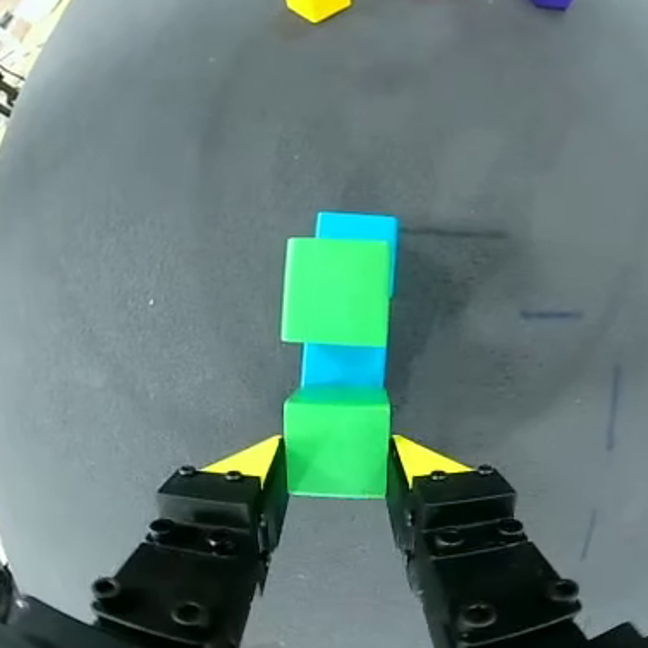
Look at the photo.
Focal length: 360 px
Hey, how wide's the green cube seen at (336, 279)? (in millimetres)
About 30 millimetres
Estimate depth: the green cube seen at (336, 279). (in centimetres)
About 10.1 centimetres
